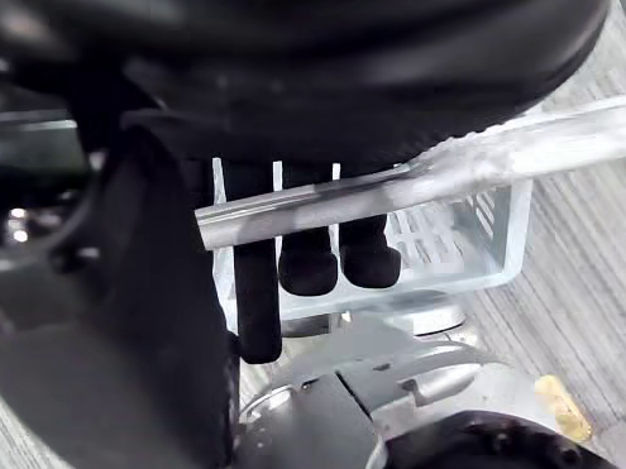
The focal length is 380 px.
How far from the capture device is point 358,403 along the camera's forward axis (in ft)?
0.389

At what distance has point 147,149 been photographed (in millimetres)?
53

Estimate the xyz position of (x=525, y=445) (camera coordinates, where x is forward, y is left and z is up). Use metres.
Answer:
(0.099, -0.054, -0.054)

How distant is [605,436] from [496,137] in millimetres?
769

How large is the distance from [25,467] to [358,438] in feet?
3.245

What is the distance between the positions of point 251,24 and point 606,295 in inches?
30.01

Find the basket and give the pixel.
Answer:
(450, 242)

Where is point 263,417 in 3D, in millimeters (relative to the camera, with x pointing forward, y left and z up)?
(123, 15, -58)

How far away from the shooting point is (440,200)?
0.105 meters

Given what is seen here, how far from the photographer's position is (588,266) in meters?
0.619

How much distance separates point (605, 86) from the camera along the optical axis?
1.978 ft

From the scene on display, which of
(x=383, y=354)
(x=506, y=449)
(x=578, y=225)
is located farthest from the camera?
(x=578, y=225)

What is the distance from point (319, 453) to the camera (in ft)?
0.348

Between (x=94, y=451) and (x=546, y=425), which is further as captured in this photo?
(x=546, y=425)

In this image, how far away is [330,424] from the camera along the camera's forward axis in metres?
0.114

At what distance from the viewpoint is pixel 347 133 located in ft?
0.210

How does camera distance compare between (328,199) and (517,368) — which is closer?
(328,199)

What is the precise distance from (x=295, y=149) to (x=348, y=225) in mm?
62
